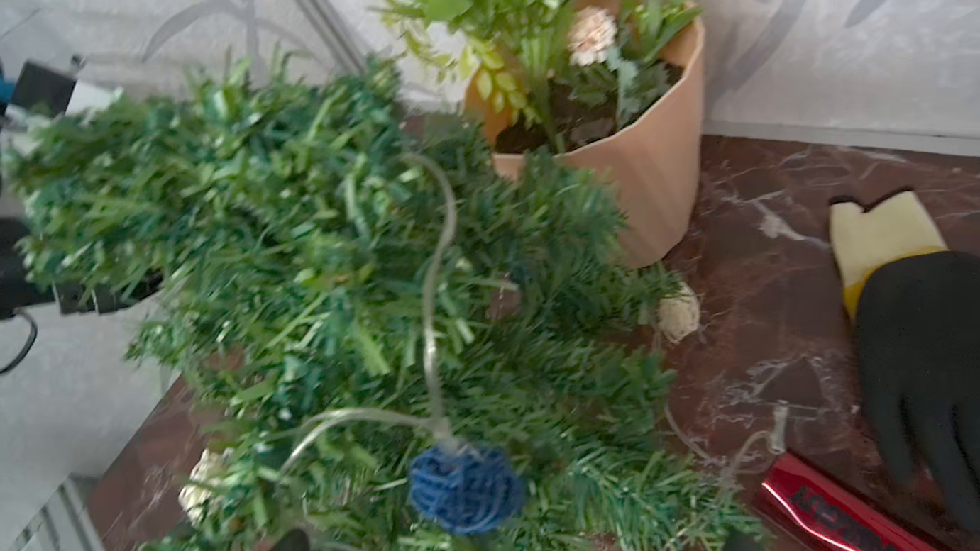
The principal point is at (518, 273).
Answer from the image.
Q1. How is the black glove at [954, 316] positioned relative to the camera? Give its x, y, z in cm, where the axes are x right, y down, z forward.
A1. (30.2, 2.5, 32.5)

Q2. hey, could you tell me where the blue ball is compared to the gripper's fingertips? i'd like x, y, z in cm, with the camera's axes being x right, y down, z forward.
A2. (-1.2, 0.1, 2.9)

